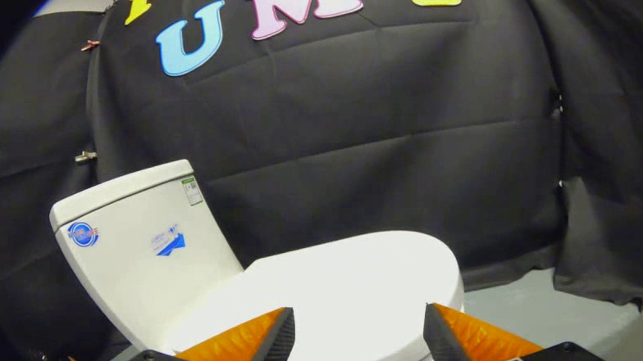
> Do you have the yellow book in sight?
no
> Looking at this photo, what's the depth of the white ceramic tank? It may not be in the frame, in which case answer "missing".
16.1 inches
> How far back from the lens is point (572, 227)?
22.4 inches
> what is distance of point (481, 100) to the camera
25.3 inches
